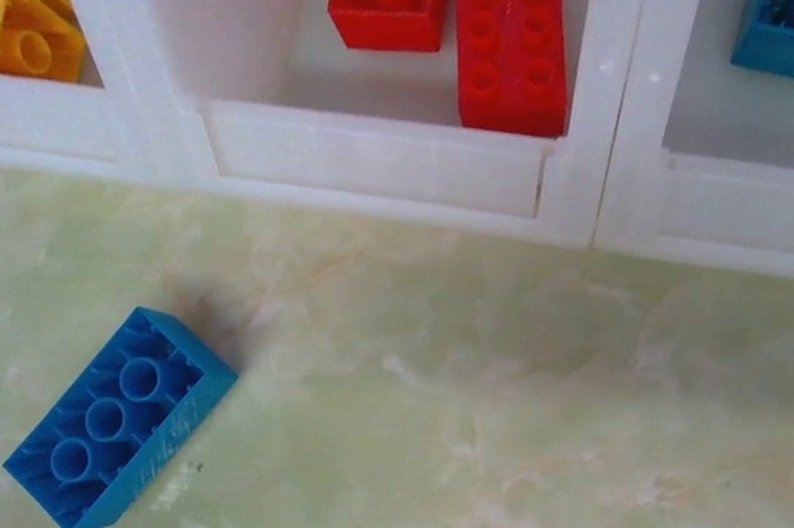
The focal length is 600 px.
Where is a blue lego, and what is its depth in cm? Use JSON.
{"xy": [156, 380], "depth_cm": 18.5}
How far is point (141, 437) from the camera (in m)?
0.181
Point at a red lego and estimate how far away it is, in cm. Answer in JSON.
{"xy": [509, 23], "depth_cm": 17.4}
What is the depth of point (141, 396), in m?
0.180
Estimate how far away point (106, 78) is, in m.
0.152
